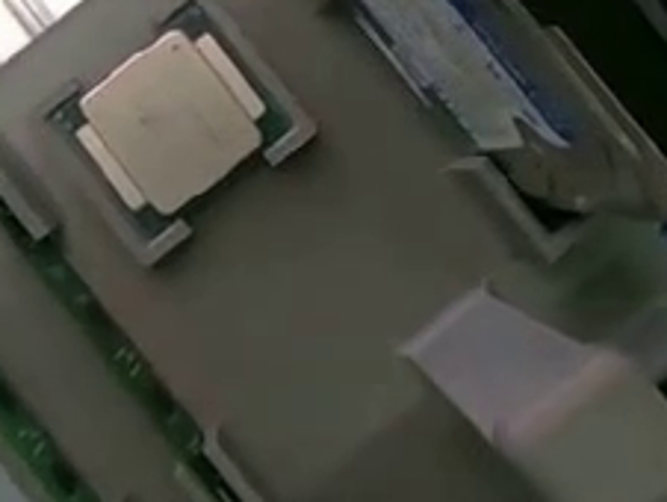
Give me the depth of the square silver processor. [inches]
13.3 inches
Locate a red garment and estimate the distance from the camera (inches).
not in the image
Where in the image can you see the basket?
not in this picture
Give a pixel on any ram, and its distance along the optical axis in inches.
[30, 414], 13.6 inches
